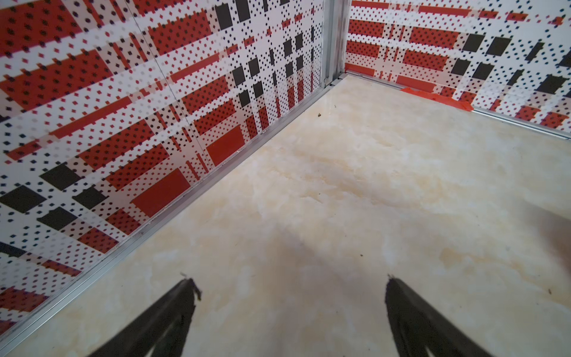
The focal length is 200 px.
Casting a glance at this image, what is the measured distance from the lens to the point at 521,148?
0.257 meters

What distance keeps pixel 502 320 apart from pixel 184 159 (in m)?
0.367

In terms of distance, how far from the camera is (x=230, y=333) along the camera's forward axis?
0.163 metres

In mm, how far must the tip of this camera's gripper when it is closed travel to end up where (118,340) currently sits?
61

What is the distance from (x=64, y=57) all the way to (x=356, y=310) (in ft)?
1.015

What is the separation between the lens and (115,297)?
186 millimetres

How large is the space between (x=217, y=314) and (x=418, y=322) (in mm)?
161

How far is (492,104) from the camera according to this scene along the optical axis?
33.3cm

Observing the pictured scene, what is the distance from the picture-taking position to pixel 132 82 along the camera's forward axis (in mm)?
206

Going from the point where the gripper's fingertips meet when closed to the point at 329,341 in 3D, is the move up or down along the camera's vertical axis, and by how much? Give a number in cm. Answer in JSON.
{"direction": "down", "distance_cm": 6.8}

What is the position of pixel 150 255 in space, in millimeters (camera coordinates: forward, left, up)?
(208, 144, -77)

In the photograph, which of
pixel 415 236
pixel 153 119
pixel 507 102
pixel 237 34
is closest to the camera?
pixel 415 236

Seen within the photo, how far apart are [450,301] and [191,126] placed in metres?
0.331

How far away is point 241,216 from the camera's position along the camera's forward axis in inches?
9.01

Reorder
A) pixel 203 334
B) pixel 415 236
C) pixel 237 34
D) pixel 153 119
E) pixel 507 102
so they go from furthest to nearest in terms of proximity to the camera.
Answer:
1. pixel 507 102
2. pixel 237 34
3. pixel 153 119
4. pixel 415 236
5. pixel 203 334

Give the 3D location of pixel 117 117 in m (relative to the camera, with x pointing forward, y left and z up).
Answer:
(0.210, 0.180, 0.058)

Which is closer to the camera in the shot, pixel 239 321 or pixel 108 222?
pixel 239 321

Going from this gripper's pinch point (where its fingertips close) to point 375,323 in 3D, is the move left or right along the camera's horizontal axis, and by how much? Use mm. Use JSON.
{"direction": "right", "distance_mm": 69}

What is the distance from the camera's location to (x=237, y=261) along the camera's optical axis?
0.650 ft

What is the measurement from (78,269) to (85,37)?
24.7 centimetres

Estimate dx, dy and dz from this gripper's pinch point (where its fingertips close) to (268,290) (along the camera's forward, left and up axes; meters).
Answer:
(0.086, 0.018, -0.044)

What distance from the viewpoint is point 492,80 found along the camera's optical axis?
31.7 centimetres

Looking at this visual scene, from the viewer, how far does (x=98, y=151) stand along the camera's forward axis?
211 mm

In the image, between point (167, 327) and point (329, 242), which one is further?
point (329, 242)

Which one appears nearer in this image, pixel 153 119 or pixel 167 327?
pixel 167 327

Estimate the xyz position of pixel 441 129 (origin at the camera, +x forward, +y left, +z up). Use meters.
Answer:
(0.288, -0.218, 0.064)

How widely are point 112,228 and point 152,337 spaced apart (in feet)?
0.851
